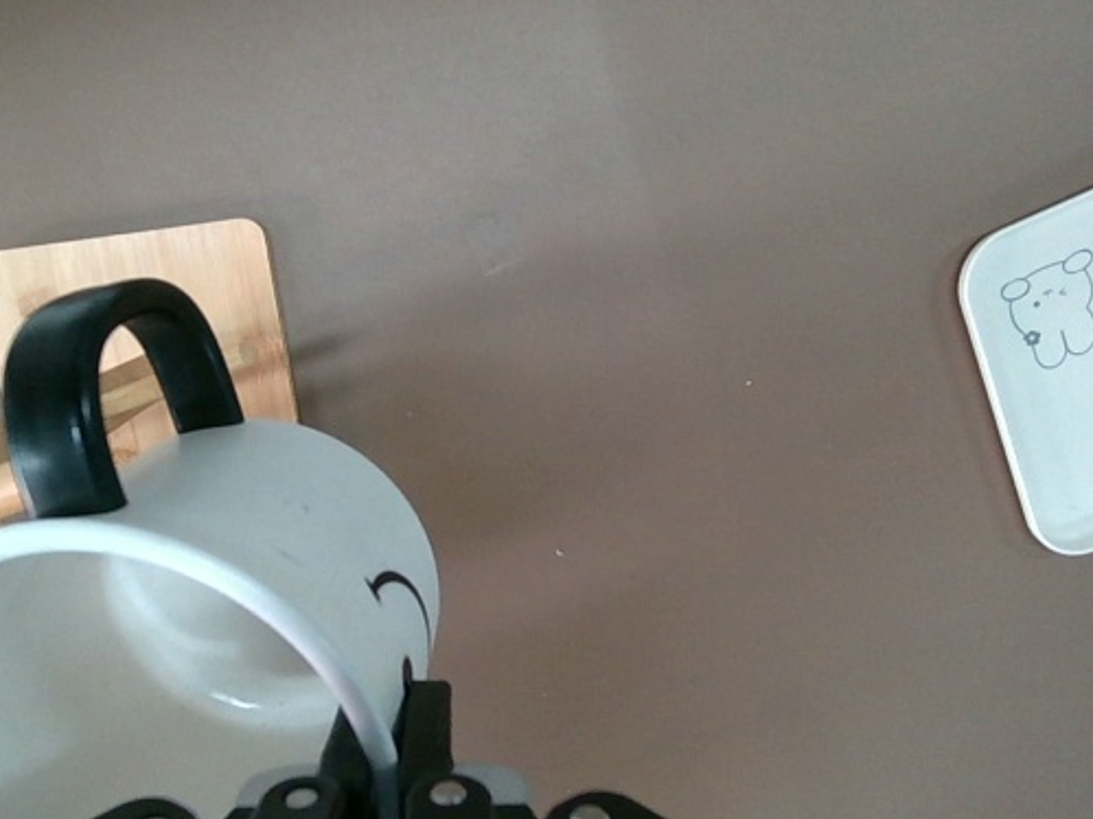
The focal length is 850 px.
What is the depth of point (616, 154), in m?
0.477
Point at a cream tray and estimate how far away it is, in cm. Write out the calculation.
Pixel: (1085, 425)
Opposite edges: (1051, 206), (1051, 548)
Size in pixels = 548 - 206 = 342 px
True size ≈ 21.4 cm
Distance from the camera = focal length · true size / size in pixels = 850 · 21.4 / 342 = 53.2 cm
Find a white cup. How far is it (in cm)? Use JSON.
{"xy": [237, 535], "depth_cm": 13.0}
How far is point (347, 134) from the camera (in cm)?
46.5
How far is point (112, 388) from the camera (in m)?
0.360
